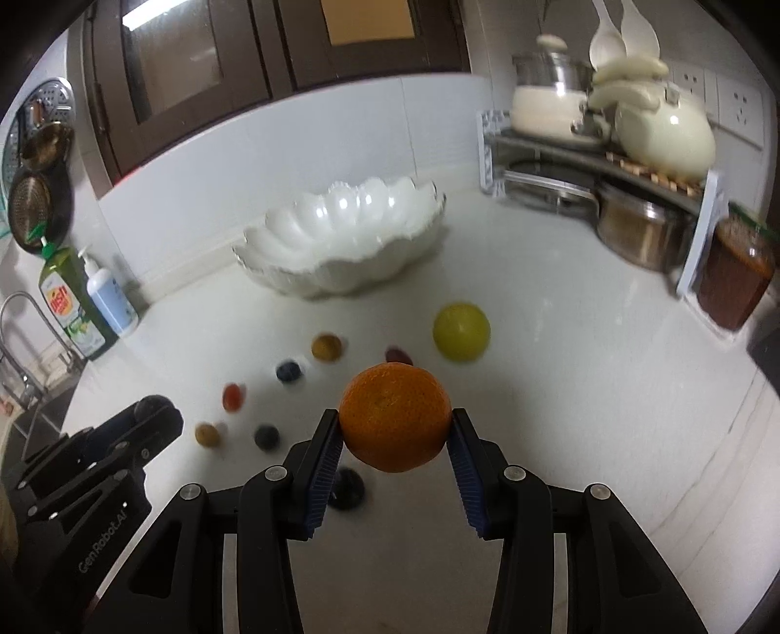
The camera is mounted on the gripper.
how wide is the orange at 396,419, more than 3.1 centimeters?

yes

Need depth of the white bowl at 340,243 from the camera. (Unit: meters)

0.431 meters

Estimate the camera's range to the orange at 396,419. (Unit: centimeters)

10.1 centimeters

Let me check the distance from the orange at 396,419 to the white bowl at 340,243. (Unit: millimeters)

378 millimeters

